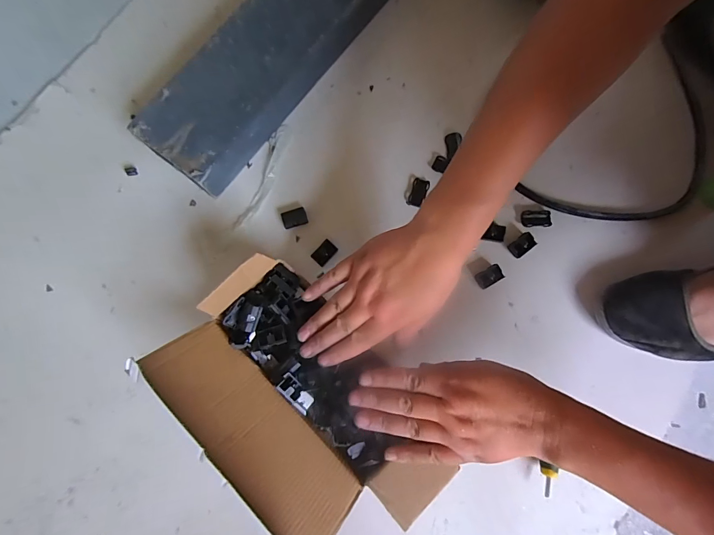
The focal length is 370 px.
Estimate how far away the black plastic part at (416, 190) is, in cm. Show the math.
Edges: (422, 178), (413, 206)
Actual size ≈ 3.5 cm
Size in pixels = √((422 - 413)² + (206 - 178)²) = 29 px
Depth = focal length × actual size / size in pixels = 370 × 3.5 / 29 = 44.7 cm
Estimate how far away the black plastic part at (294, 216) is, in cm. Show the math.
Edges: (281, 221), (306, 214)
Actual size ≈ 3.0 cm
Size in pixels = √((306 - 281)² + (221 - 214)²) = 26 px
Depth = focal length × actual size / size in pixels = 370 × 3.0 / 26 = 42.7 cm
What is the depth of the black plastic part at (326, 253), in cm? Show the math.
Edges: (333, 243), (316, 262)
Actual size ≈ 2.9 cm
Size in pixels = √((333 - 316)² + (262 - 243)²) = 25 px
Depth = focal length × actual size / size in pixels = 370 × 2.9 / 25 = 42.9 cm
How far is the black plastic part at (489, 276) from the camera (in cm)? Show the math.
Edges: (477, 284), (501, 269)
Actual size ≈ 3.2 cm
Size in pixels = √((501 - 477)² + (284 - 269)²) = 28 px
Depth = focal length × actual size / size in pixels = 370 × 3.2 / 28 = 42.3 cm
